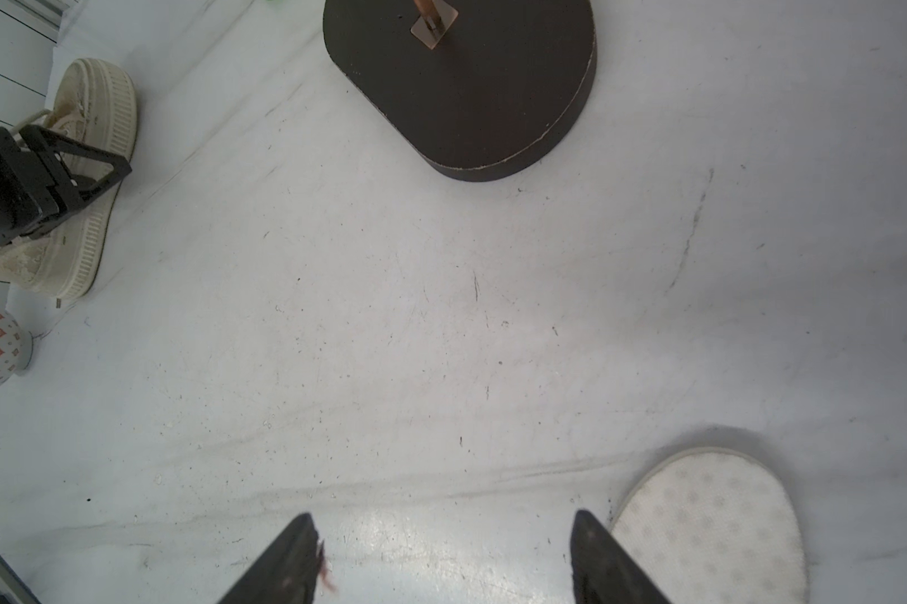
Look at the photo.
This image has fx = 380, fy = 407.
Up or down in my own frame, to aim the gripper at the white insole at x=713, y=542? down
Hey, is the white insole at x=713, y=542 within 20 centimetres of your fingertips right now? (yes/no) yes
